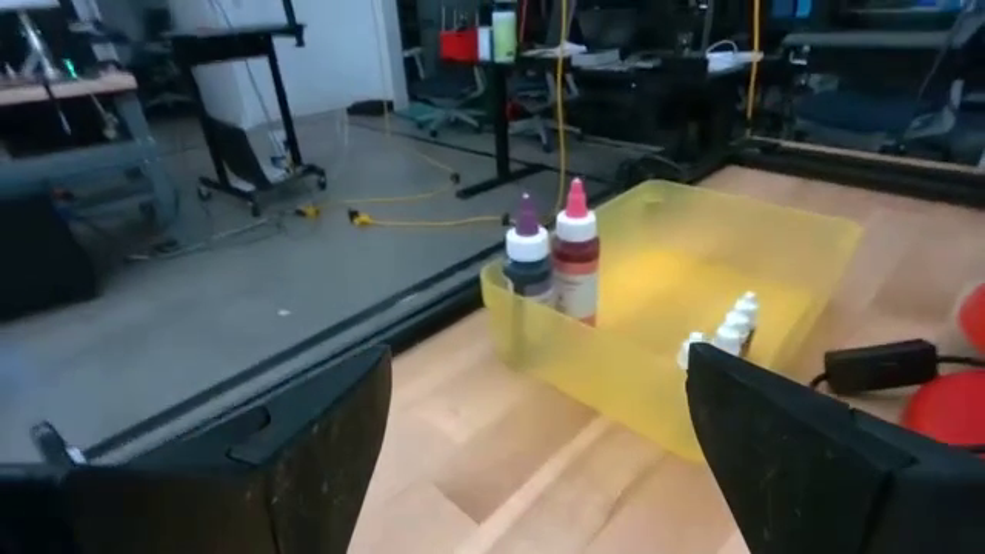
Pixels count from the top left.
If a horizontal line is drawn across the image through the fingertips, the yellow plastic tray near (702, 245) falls above it.
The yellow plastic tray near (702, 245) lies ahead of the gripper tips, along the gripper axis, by 14.5 in.
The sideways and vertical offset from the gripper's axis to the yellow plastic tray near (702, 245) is 7.4 in to the right and 3.0 in down.
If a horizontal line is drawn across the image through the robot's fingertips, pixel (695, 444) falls below it.
